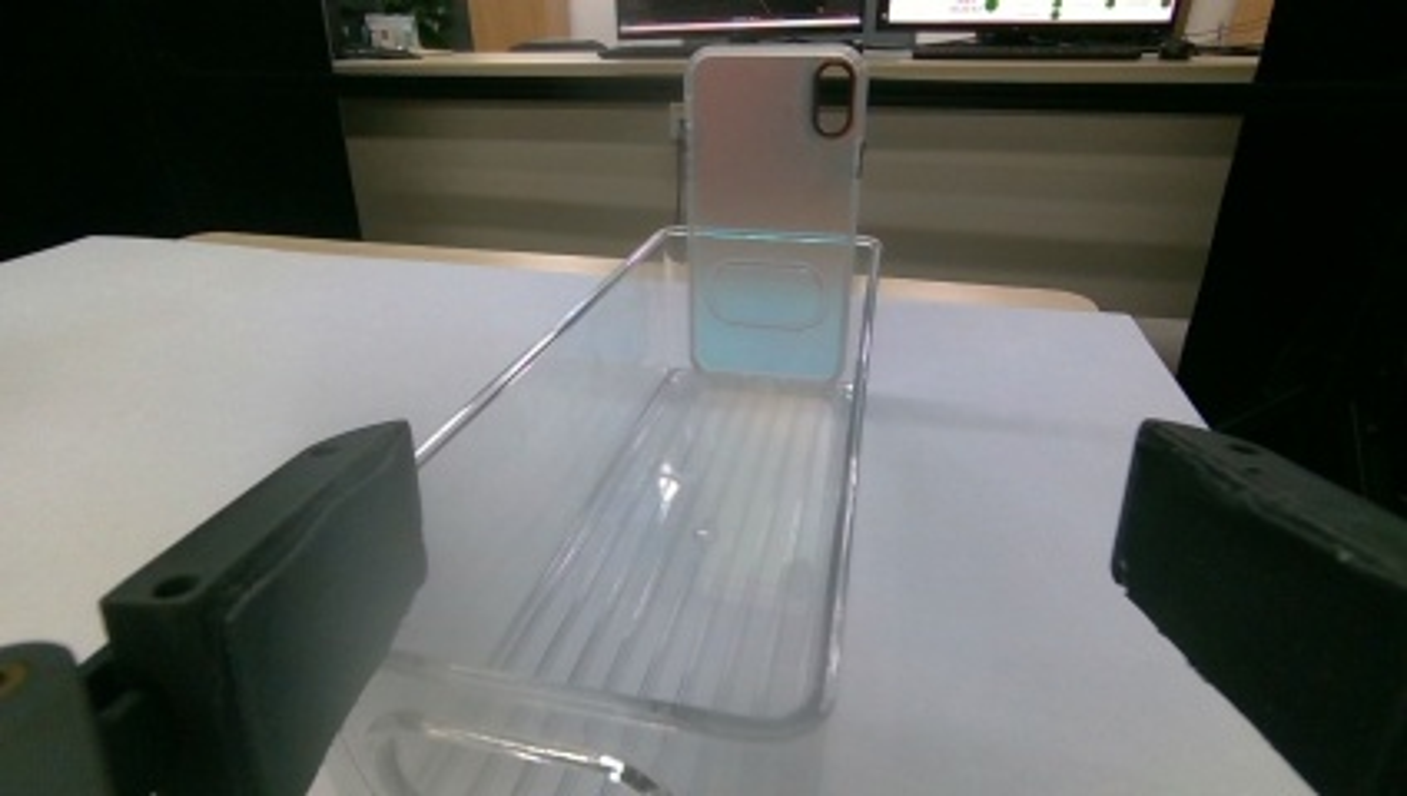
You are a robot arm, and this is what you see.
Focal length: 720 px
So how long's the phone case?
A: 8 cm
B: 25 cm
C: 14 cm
C: 14 cm
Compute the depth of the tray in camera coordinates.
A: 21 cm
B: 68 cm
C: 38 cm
A: 21 cm
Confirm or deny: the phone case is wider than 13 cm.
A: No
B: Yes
A: No
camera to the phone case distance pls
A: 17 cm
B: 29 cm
B: 29 cm
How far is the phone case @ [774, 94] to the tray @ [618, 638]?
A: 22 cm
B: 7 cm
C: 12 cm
A: 22 cm
